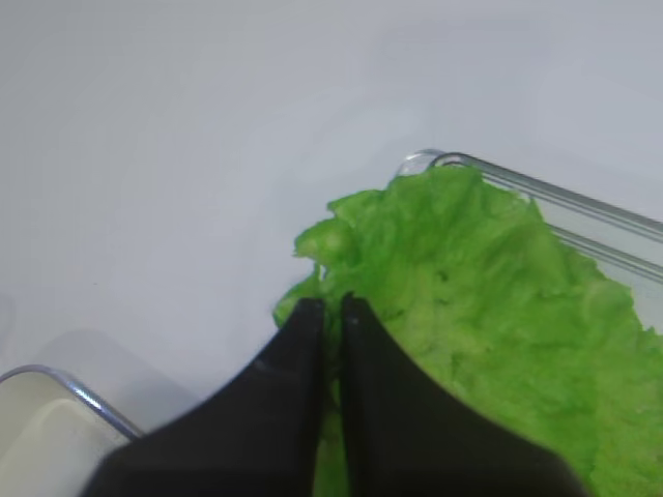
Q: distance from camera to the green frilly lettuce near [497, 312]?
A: About 6.3 inches
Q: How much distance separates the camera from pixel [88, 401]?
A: About 9.4 inches
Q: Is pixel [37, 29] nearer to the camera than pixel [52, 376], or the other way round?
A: Pixel [52, 376]
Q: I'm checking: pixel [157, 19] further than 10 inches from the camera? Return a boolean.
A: True
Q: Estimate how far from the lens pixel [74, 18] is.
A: About 15.3 inches
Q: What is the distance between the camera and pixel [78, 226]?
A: About 11.5 inches
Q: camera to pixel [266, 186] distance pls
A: About 10.7 inches
